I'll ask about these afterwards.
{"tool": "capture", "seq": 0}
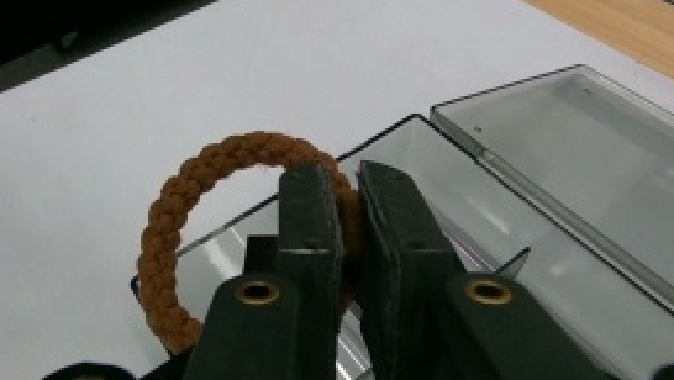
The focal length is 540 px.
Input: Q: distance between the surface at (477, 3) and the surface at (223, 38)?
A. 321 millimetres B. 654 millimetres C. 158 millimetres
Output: C
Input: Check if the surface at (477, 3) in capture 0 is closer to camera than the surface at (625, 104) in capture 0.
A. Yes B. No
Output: B
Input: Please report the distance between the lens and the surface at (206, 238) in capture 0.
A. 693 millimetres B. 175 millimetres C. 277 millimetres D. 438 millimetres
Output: B
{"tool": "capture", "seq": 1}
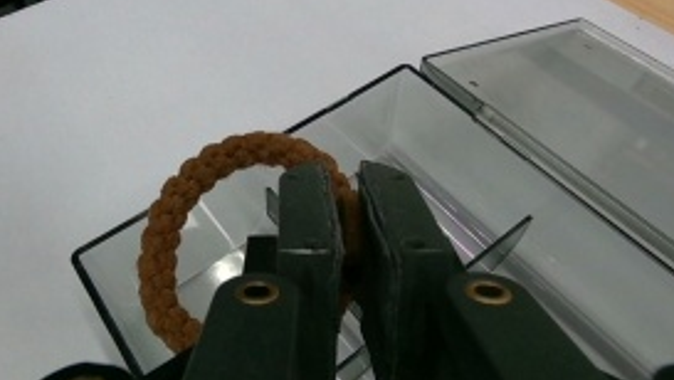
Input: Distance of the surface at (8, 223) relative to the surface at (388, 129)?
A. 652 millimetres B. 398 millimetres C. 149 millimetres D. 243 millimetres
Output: C
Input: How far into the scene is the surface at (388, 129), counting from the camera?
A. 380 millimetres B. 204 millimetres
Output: B
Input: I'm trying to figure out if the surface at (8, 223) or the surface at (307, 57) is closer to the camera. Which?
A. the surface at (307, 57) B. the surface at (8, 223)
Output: B
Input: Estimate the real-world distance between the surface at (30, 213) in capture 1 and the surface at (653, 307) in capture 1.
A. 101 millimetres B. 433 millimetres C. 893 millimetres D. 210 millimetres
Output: D
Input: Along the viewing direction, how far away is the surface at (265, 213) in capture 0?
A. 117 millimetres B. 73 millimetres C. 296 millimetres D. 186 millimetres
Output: D
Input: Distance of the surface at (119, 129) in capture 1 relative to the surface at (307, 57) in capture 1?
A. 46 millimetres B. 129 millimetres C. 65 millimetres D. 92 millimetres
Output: D
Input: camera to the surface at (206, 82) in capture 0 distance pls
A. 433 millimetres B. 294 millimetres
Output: B
